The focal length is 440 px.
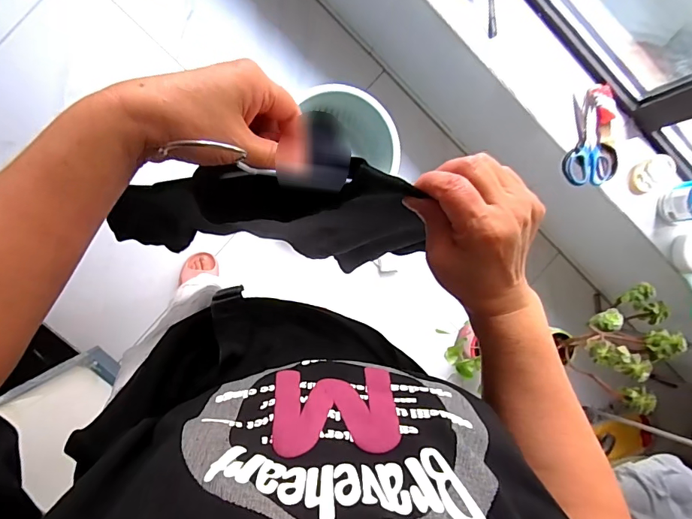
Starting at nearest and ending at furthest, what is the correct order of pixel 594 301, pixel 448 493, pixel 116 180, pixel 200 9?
pixel 448 493, pixel 116 180, pixel 200 9, pixel 594 301

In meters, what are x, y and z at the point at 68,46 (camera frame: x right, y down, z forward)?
(-0.735, -0.557, 1.136)

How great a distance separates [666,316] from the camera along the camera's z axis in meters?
1.174

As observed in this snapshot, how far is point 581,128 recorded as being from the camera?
1141 mm

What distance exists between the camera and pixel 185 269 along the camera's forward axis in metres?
1.174

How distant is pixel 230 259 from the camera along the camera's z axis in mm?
1216

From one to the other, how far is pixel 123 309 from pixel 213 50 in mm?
762

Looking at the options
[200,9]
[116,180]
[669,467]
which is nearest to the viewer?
[116,180]

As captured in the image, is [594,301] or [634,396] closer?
[634,396]

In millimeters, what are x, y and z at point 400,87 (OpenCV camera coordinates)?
(149, -496, 1366)

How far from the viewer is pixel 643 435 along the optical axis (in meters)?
1.520

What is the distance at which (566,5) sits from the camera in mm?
1151

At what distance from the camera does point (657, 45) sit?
1.155 meters

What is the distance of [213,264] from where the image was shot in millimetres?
1199

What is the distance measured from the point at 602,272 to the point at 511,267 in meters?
1.230

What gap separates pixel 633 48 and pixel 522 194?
1104 mm

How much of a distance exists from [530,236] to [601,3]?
3.618 feet

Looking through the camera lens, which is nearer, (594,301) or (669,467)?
(669,467)

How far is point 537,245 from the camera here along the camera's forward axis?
147.9 centimetres

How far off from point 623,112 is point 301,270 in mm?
864

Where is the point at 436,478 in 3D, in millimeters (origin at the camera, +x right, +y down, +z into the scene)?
(43, 108, 212)

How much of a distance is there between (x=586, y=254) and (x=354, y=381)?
4.225 feet
